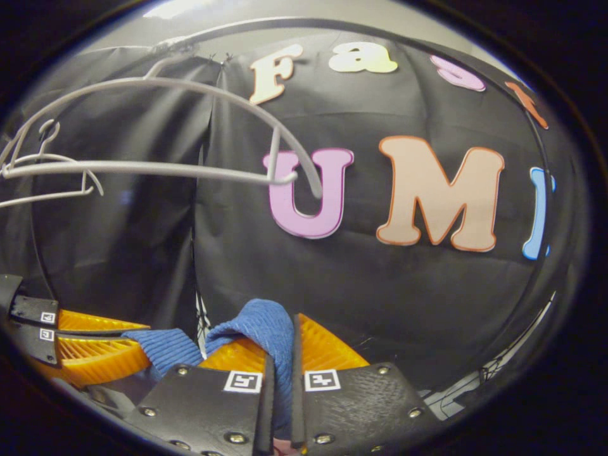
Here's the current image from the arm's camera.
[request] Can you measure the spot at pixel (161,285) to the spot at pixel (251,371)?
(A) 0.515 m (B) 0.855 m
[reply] (B)
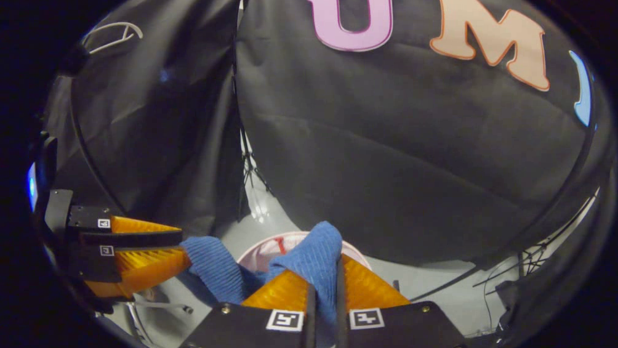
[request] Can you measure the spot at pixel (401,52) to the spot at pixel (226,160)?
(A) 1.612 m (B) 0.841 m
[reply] (B)
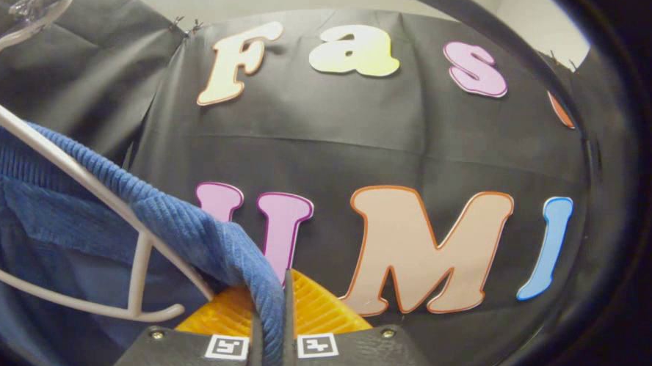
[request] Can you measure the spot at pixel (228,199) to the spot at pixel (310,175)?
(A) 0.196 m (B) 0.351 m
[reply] (A)
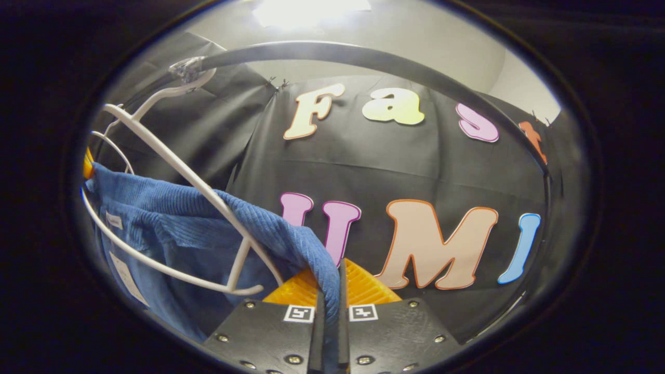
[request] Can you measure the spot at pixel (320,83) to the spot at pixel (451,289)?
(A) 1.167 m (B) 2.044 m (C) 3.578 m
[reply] (A)
